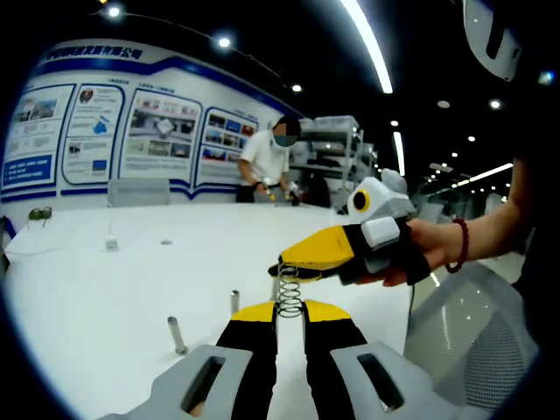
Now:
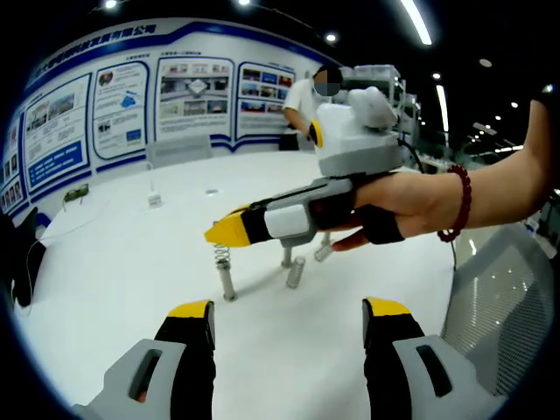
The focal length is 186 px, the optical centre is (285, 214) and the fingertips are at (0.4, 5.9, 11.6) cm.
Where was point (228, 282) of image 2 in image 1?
[179, 337]
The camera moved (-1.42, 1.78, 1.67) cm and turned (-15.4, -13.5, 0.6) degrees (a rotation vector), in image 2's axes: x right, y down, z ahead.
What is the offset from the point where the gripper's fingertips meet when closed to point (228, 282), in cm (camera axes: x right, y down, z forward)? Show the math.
Match in image 1: (179, 337)
Lens distortion: too large to triangulate
Depth by eye ≈ 18.6 cm
Right of the camera ≈ -6.1 cm
Down from the camera ≈ 7.4 cm
From the fingertips = (right, down, depth) - fingertips = (-6.1, 7.4, 18.6) - (0.4, 5.9, 11.6) = (-6.5, 1.5, 7.0) cm
Between the fingers? no
